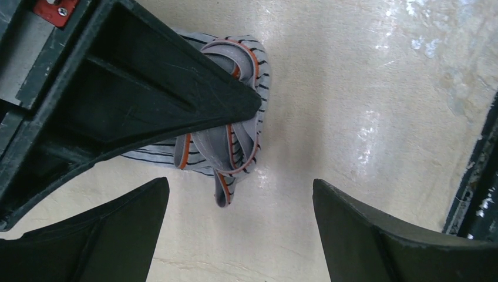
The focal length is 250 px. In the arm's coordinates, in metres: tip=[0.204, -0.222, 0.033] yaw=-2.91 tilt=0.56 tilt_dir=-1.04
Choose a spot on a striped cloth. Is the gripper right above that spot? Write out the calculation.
Striped cloth: pixel (215, 152)
Where the gripper would land: (241, 180)
Gap right in the picture ≈ -0.012 m
Gap up in the picture ≈ 0.021 m
Picture right, in the arm's axes = (cos(yaw), sin(yaw)) = (cos(-2.91), sin(-2.91)) = (-0.973, -0.230)
Picture up, in the arm's axes = (-sin(yaw), cos(yaw)) = (0.230, -0.973)
Move = gap right × picture right + gap up × picture up = -0.012 × (-0.973, -0.230) + 0.021 × (0.230, -0.973) = (0.017, -0.018) m
Target = tip + move = (0.204, -0.222) + (0.017, -0.018) = (0.221, -0.240) m
Length of the move = √(0.017² + (-0.018)²) = 0.025 m
Lined up (within 0.02 m)? 0.025 ≥ 0.02, so no
